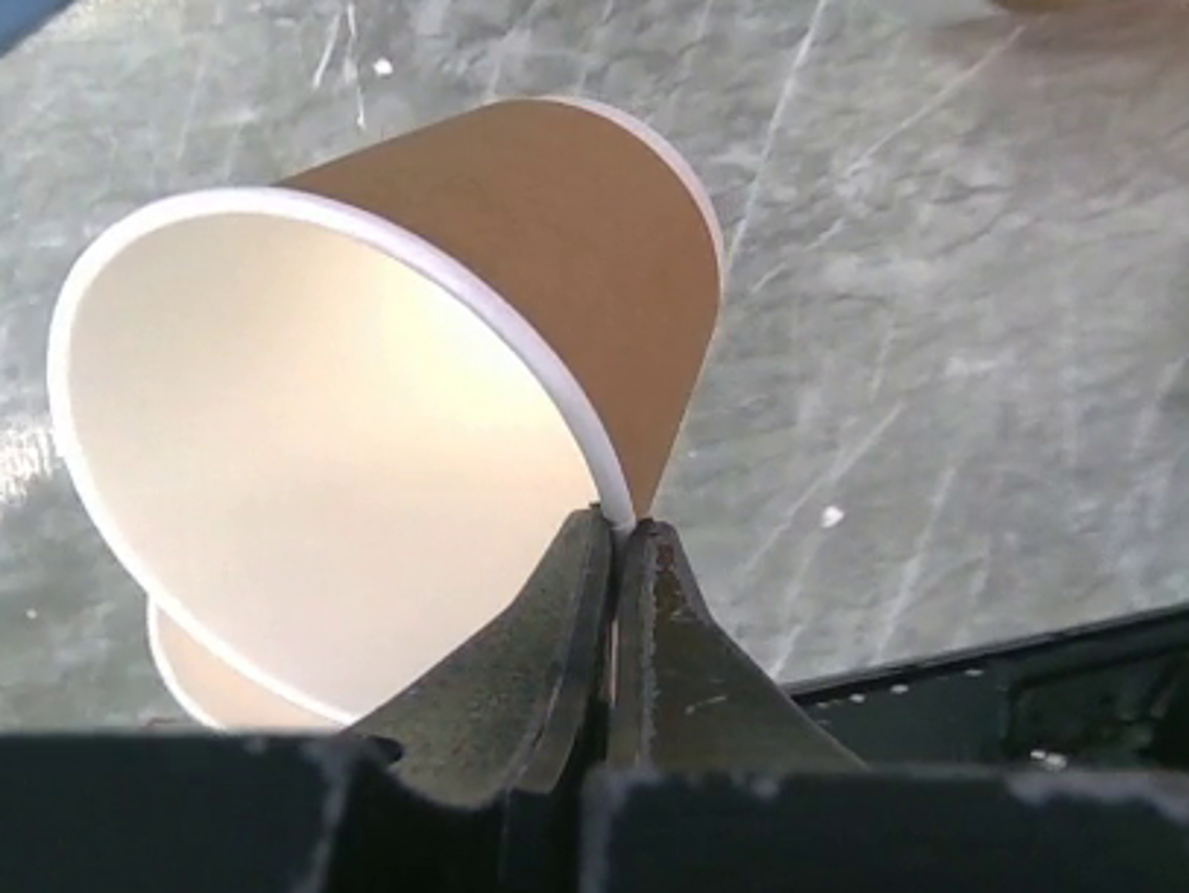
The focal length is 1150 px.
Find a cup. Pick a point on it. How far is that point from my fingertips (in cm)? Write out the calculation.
Where the fingertips would meet: pixel (629, 542), depth ≈ 14.9 cm
Cup: pixel (344, 385), depth ≈ 18.9 cm
Ahead = object depth − fingertip depth = 18.9 − 14.9 = 4.0 cm
Right of the fingertips ≈ -4.9 cm
Down from the fingertips ≈ -2.1 cm
Total distance = √(ahead² + right² + down²) = √(4.0² + (-4.9)² + (-2.1)²) = 6.7 cm
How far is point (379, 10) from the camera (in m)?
0.374
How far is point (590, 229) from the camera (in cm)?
15.3
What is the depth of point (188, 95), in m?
0.362
